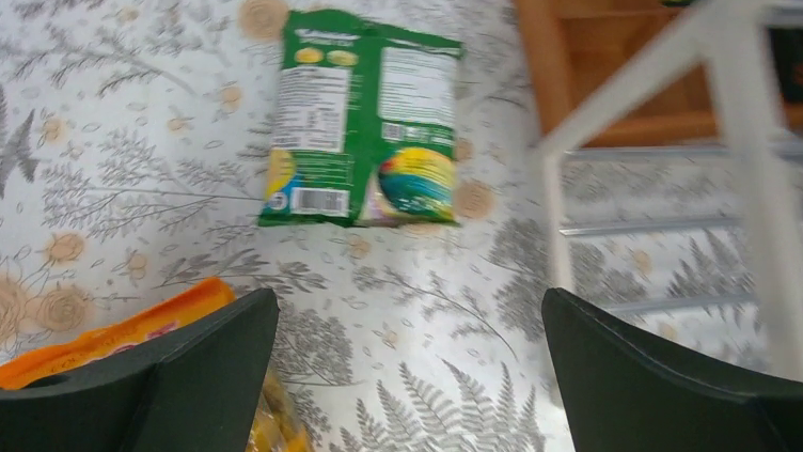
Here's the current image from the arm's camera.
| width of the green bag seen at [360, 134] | 12.3 centimetres |
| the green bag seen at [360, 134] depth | 30.5 centimetres |
